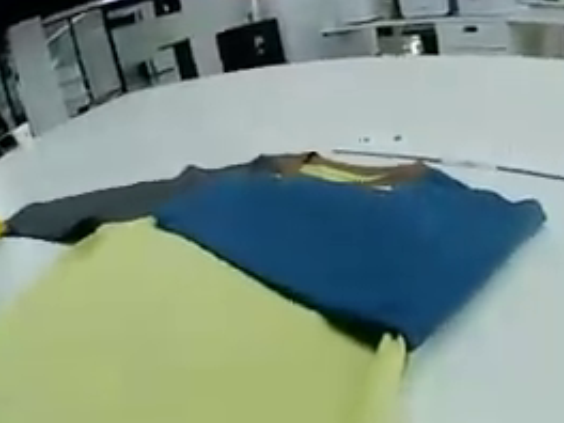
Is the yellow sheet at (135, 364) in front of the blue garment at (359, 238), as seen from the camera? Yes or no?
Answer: yes
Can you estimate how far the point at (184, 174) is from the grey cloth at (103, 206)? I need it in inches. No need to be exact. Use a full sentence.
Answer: Measured point to point, the grey cloth at (103, 206) and the point at (184, 174) are 4 inches apart.
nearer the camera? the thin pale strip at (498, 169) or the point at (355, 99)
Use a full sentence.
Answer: Between the thin pale strip at (498, 169) and the point at (355, 99), the one that comes first in depth is the thin pale strip at (498, 169).
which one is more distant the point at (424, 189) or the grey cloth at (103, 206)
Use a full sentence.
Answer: Of the point at (424, 189) and the grey cloth at (103, 206), the more remote from the camera is the grey cloth at (103, 206).
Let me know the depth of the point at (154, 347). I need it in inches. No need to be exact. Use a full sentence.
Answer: The range from the camera to the point at (154, 347) is 9 inches.
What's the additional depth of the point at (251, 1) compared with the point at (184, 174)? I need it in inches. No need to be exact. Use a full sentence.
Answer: Relative to the point at (184, 174), the point at (251, 1) is further back by 91 inches.
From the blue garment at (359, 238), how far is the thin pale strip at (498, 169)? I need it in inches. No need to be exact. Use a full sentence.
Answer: The vector from the blue garment at (359, 238) to the thin pale strip at (498, 169) has a length of 6 inches.
